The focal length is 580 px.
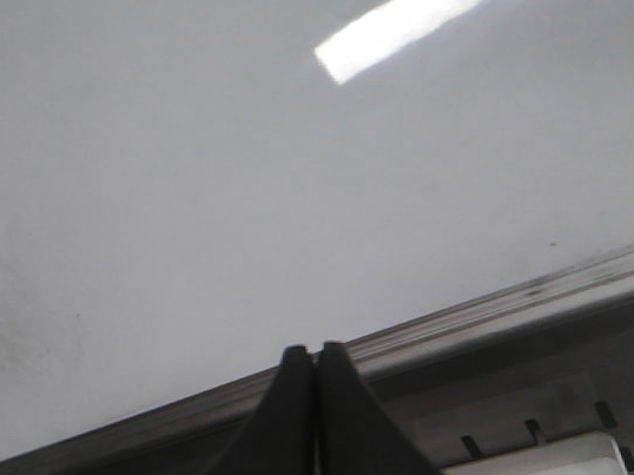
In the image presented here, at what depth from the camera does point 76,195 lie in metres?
0.362

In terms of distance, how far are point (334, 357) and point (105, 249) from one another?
0.277 metres

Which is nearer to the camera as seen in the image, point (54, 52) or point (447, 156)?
point (447, 156)

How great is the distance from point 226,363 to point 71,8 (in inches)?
9.93

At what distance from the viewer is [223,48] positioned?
32.3 cm

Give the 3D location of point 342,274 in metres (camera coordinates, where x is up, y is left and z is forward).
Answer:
(-0.018, -0.013, 0.285)

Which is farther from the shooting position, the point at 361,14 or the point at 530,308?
the point at 361,14

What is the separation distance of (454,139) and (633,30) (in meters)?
0.083

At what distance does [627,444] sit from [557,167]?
0.627 feet

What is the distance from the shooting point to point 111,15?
361 millimetres

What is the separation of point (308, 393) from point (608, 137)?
204 mm

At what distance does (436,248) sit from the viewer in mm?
266

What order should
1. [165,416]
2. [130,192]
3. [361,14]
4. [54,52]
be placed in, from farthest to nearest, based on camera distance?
1. [54,52]
2. [130,192]
3. [165,416]
4. [361,14]

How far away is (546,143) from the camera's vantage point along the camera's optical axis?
0.251 meters

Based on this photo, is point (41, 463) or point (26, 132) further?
point (26, 132)

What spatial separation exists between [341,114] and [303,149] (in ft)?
0.086

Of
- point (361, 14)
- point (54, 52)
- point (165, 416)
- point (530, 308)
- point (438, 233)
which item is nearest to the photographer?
point (530, 308)

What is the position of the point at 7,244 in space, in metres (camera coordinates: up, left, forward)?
(-0.005, 0.205, 0.384)

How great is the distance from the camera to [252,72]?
0.314 metres

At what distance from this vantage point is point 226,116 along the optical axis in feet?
1.047

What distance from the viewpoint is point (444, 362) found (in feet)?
0.863

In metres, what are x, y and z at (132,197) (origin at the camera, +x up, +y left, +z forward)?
(0.024, 0.109, 0.342)

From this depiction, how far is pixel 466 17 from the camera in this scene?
269 millimetres
